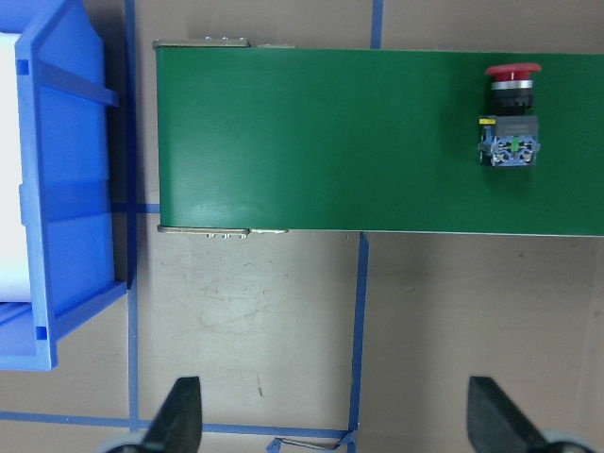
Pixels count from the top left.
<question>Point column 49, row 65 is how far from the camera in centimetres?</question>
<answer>31.9</answer>
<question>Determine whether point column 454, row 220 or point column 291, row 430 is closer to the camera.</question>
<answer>point column 454, row 220</answer>
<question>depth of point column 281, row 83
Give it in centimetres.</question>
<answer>36.3</answer>
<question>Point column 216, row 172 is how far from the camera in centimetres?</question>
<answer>37.3</answer>
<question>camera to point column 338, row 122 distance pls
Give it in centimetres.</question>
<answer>36.6</answer>
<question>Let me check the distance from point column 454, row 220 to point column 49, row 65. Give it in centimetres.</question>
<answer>33.8</answer>
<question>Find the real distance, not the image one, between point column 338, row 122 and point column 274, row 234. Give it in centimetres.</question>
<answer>13.9</answer>
